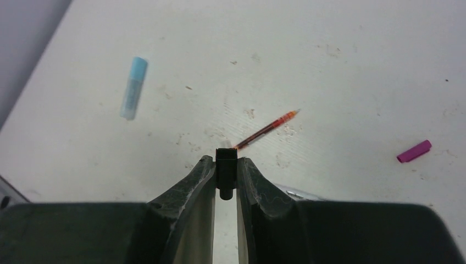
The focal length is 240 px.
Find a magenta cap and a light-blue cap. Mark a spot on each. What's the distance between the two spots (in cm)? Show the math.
Magenta cap: at (421, 148), depth ~ 30.9 cm
Light-blue cap: at (139, 63), depth ~ 45.0 cm
Offset in the image plane ~ 44.9 cm
Depth offset = 45.0 - 30.9 = 14.1 cm
Distance = sqrt(offset in the image plane**2 + depth offset**2) = sqrt(44.9**2 + 14.1**2) = 47.1 cm
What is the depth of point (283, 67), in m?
0.389
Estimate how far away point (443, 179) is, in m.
0.303
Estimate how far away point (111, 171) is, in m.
0.442
